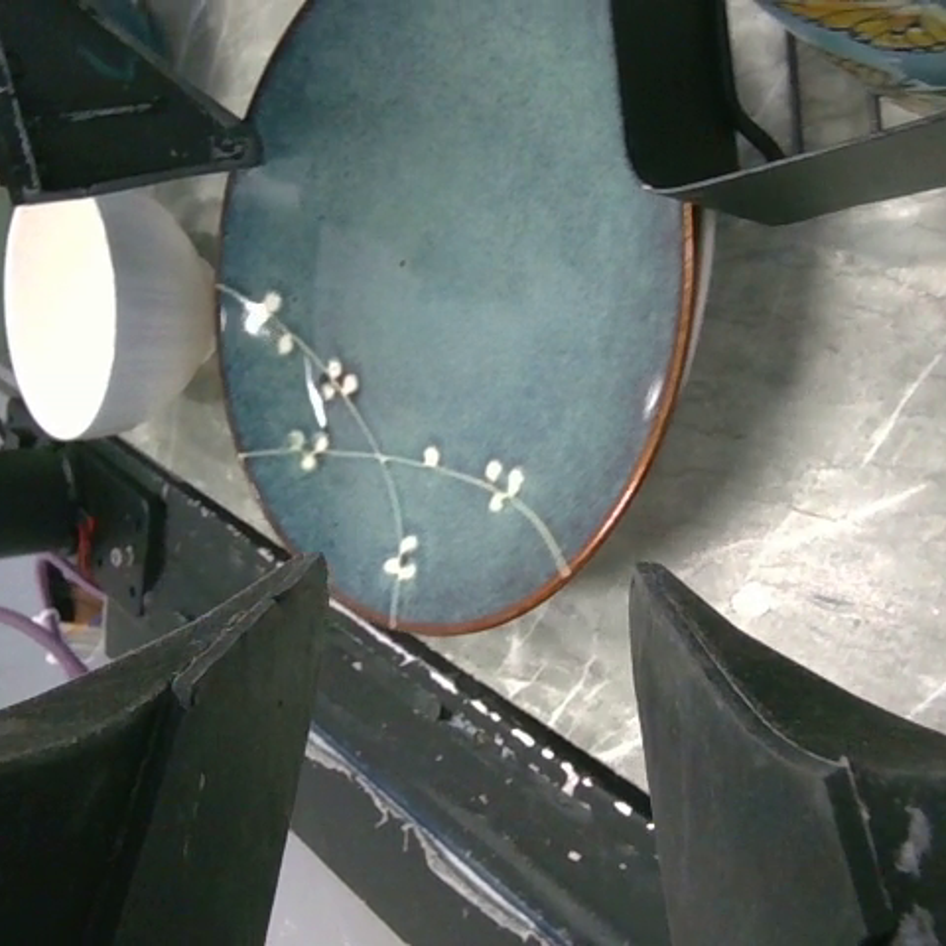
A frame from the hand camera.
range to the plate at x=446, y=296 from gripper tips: 15 cm
